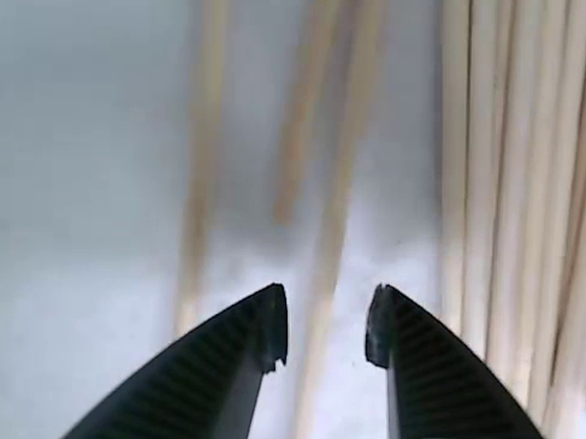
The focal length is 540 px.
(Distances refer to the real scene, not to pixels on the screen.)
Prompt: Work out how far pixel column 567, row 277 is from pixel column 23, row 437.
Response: 6.0 inches.

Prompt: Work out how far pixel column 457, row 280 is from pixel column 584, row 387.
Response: 2.1 inches.

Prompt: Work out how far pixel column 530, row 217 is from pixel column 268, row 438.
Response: 3.8 inches.

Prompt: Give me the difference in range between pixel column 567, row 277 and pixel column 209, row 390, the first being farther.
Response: 2.0 inches.

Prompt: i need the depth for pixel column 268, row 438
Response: 6.3 inches.

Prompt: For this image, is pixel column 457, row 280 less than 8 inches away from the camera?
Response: Yes.

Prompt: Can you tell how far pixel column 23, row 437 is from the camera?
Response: 5.7 inches.

